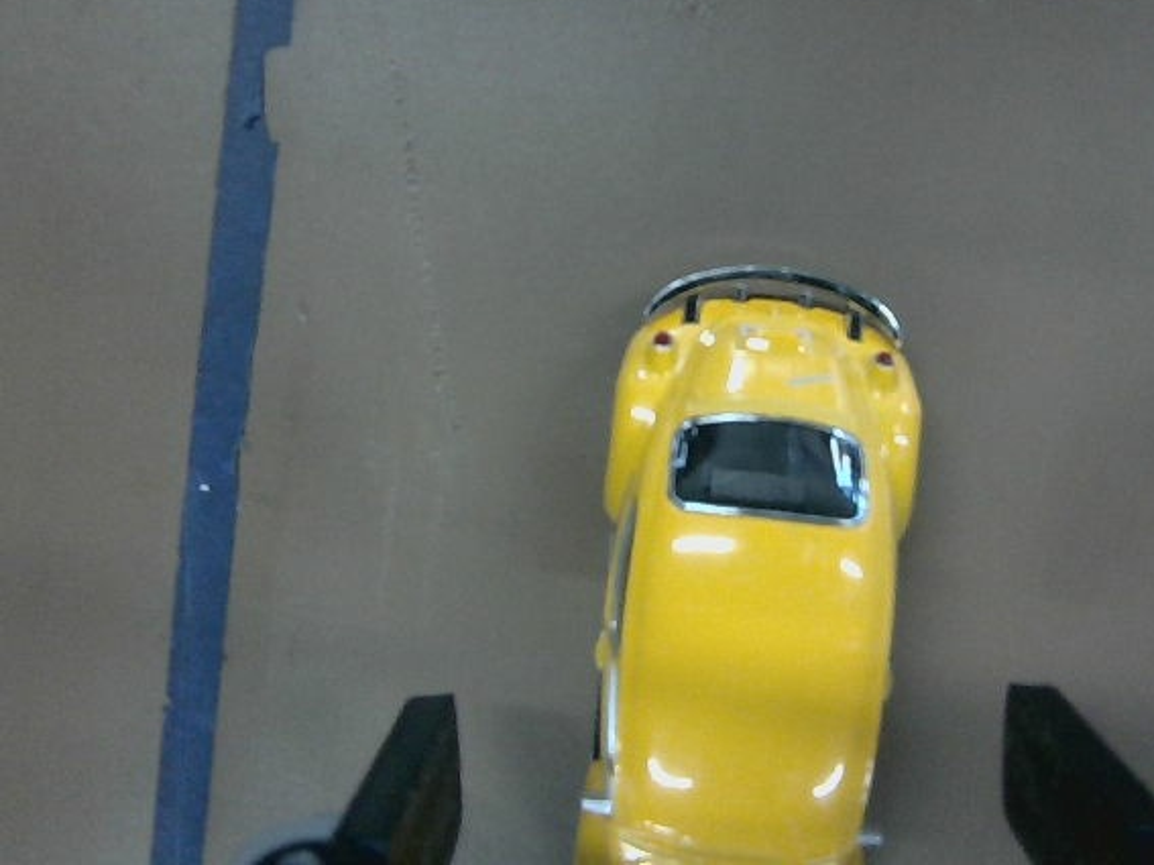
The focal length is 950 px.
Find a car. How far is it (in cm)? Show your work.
Position in the image: (762, 467)
Opposite edges: (609, 560), (895, 582)
Size in pixels = √((895 − 609)² + (582 − 560)²) = 287 px
Physical size ≈ 4.0 cm
Distance = focal length × physical size / size in pixels = 950 × 4.0 / 287 = 13.2 cm
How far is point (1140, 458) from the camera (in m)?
0.158
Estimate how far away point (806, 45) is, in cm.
15.5
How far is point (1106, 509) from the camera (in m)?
0.159
